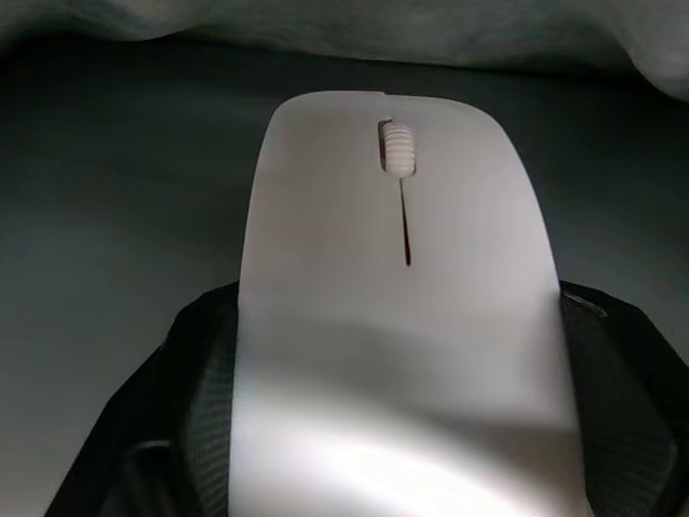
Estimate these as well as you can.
mouse position in the image: (400, 324)
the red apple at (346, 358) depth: No red apple in view.
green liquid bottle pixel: Not visible.
